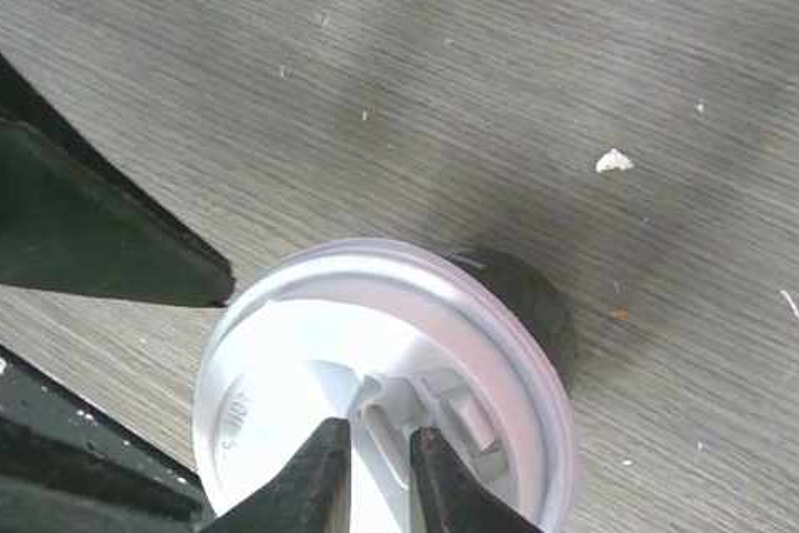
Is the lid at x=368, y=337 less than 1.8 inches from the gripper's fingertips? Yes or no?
Yes
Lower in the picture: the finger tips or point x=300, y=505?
Point x=300, y=505
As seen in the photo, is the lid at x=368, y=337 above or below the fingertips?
Above
